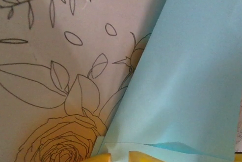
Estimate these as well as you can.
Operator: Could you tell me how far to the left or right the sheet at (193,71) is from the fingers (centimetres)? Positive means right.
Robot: 4.4
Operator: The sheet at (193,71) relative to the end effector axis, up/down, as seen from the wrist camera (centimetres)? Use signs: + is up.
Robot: 3.3
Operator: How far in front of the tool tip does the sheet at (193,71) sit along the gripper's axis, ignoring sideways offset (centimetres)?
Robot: 3.7
